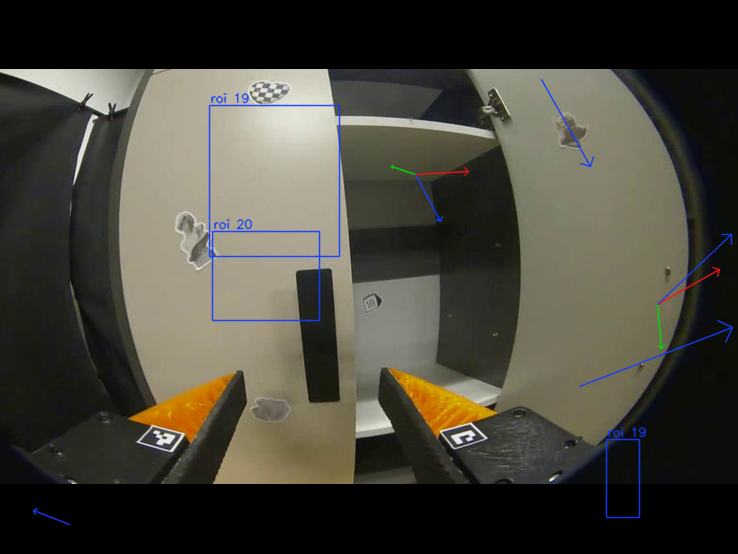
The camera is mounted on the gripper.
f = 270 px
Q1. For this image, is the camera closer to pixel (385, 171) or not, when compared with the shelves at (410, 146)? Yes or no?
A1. no

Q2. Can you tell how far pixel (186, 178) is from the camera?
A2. 19.2 centimetres

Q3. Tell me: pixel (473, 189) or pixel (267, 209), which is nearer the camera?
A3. pixel (267, 209)

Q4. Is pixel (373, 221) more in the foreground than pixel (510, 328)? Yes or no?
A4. no

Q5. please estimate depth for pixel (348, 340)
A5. 24.9 centimetres

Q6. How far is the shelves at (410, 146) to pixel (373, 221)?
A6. 23.0 centimetres

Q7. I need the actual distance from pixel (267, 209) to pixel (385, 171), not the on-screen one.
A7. 29.9 centimetres

